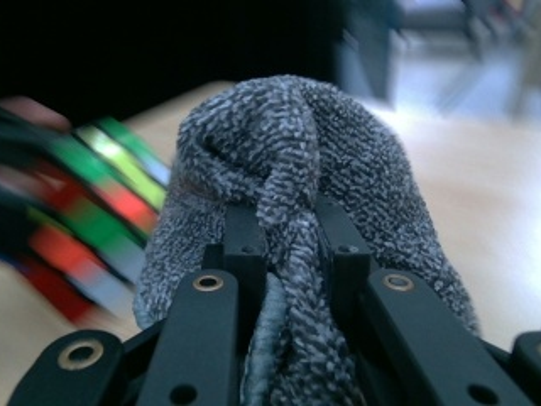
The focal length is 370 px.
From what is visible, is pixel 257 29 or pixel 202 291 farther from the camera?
pixel 257 29

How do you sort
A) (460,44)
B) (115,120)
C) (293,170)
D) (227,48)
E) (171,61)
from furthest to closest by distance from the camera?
(460,44) → (227,48) → (171,61) → (115,120) → (293,170)

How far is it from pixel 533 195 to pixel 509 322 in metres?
0.146

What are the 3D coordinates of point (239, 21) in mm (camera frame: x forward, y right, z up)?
(1432, -124, 714)

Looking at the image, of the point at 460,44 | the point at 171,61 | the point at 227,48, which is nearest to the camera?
the point at 171,61

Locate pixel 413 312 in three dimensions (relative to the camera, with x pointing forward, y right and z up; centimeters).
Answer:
(6.4, 2.4, -1.9)

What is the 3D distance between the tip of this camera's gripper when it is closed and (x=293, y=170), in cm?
2.8

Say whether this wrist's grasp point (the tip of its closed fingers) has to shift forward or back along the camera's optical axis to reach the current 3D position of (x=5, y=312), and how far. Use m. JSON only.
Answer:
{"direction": "forward", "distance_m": 0.150}

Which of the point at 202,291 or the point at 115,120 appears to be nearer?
the point at 202,291

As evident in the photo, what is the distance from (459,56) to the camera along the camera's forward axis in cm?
289.6

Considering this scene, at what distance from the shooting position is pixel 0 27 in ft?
2.737

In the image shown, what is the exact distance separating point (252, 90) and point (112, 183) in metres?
0.087

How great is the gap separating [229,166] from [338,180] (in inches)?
1.16

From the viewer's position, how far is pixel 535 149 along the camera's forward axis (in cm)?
37.5

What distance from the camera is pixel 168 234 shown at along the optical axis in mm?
99

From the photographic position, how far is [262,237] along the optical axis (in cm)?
8.2

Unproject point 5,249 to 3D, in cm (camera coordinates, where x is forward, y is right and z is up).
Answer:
(12.5, -9.4, -1.7)

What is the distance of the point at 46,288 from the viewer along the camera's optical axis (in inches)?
5.40

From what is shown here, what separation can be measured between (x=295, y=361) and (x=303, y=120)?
0.055m

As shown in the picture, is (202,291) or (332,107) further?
(332,107)

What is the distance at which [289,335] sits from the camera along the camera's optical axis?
0.245ft

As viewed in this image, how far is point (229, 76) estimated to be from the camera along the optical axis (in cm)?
156.6

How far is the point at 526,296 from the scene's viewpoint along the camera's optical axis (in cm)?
23.1

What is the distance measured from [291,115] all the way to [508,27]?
3859mm

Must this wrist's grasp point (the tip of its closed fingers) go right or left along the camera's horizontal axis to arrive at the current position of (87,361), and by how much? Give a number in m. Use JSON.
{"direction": "left", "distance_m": 0.030}

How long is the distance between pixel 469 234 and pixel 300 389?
25.6 cm

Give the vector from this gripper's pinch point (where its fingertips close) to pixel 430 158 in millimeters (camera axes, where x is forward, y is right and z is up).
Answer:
(270, 159, 52)
